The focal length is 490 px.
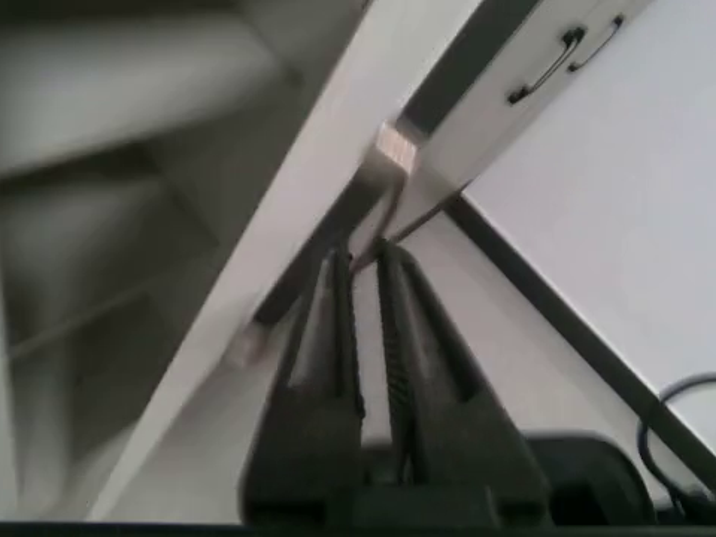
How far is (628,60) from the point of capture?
2.543 ft

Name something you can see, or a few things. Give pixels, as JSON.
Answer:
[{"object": "shelf", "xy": [102, 90]}]

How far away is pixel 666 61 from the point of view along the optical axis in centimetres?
75.1

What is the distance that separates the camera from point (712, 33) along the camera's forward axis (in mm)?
710

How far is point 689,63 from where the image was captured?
735 mm
